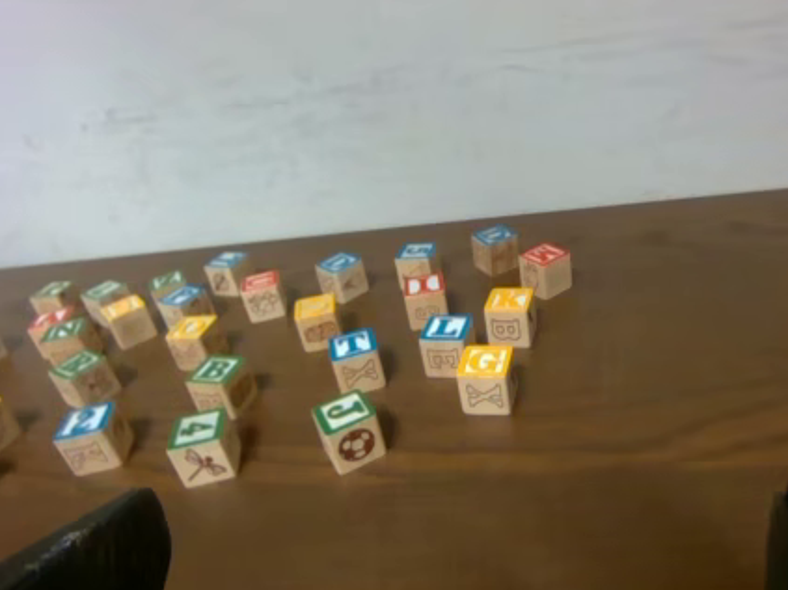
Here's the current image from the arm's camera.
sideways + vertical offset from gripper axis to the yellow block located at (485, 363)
right 1.3 cm, down 10.0 cm
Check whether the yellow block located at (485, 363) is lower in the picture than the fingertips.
no
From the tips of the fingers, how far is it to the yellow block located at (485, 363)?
25.8 cm
